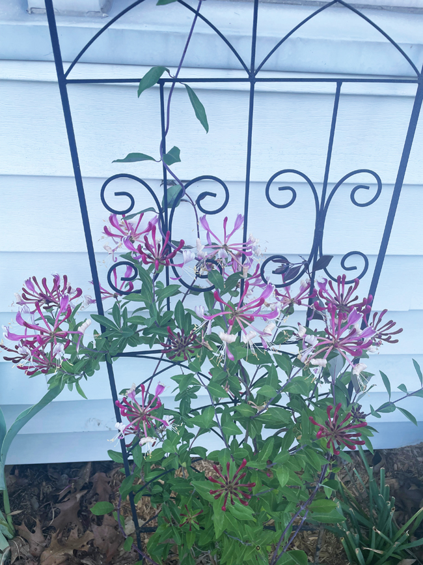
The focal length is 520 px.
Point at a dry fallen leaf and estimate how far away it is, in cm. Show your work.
Position in the image: (68, 511)
Endpoints: (58, 530), (81, 491)
Size in the image = √((81 − 58)² + (530 − 491)²) = 45 px
Real size ≈ 10.0 cm
Distance = focal length × real size / size in the image = 520 × 10.0 / 45 = 115.6 cm
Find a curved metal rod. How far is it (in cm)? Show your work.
Position in the image: (129, 195)
Endpoints: (101, 186), (161, 205)
Size in the image = √((161 − 101)² + (205 − 186)²) = 63 px
Real size ≈ 9.3 cm
Distance = focal length × real size / size in the image = 520 × 9.3 / 63 = 76.8 cm
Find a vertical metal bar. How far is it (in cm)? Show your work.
Position in the image: (165, 174)
Endpoints: (161, 82), (169, 309)
Size in the image = √((169 − 161)² + (309 − 82)²) = 227 px
Real size ≈ 33.3 cm
Distance = focal length × real size / size in the image = 520 × 33.3 / 227 = 76.3 cm
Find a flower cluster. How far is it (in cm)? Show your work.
Position in the image: (140, 414)
Endpoints: (140, 443), (144, 385)
Size in the image = √((144 − 140)² + (443 − 385)²) = 58 px
Real size ≈ 8.7 cm
Distance = focal length × real size / size in the image = 520 × 8.7 / 58 = 78.0 cm
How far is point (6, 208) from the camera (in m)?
0.942
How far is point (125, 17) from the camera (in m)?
0.822
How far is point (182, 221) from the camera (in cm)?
95.1
